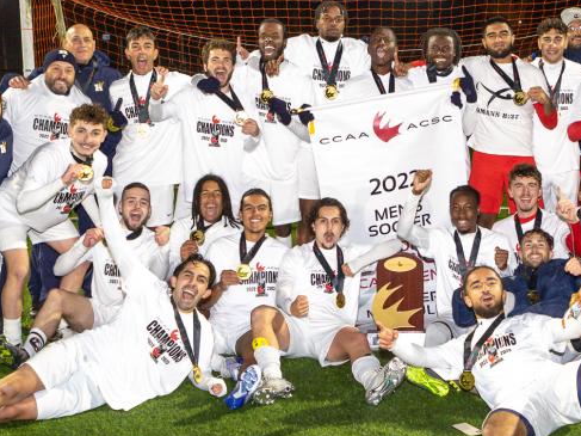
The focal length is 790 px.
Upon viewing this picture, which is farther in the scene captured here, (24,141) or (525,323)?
(24,141)

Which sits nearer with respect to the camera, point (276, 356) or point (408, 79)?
point (276, 356)

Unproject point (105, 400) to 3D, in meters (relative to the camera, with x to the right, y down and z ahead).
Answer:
(-1.17, 1.16, 5.08)

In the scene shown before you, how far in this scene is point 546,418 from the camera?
428 centimetres

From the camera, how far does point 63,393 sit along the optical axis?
492 cm

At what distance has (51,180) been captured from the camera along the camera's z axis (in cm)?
631

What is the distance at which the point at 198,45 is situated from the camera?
14.4 m

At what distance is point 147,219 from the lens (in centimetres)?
655

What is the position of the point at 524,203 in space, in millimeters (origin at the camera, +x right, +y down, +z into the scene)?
(1824, -112, 6029)

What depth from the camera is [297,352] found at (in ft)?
19.0

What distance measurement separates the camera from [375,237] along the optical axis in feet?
21.6

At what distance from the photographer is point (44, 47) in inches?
425

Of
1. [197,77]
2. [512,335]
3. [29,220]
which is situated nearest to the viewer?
[512,335]

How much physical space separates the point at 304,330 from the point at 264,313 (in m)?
0.35

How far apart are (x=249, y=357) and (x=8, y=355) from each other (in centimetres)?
186

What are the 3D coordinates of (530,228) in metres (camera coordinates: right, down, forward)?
(1.88, 0.08, 6.05)

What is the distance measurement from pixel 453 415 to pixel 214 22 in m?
8.35

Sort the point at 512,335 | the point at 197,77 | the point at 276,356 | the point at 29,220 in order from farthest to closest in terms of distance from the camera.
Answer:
the point at 197,77
the point at 29,220
the point at 276,356
the point at 512,335

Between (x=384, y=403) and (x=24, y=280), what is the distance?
9.98ft

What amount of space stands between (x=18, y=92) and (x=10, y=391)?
3.37 m

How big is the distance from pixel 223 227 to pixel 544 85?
3.14 metres

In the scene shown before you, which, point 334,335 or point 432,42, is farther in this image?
point 432,42

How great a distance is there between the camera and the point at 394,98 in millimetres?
6709
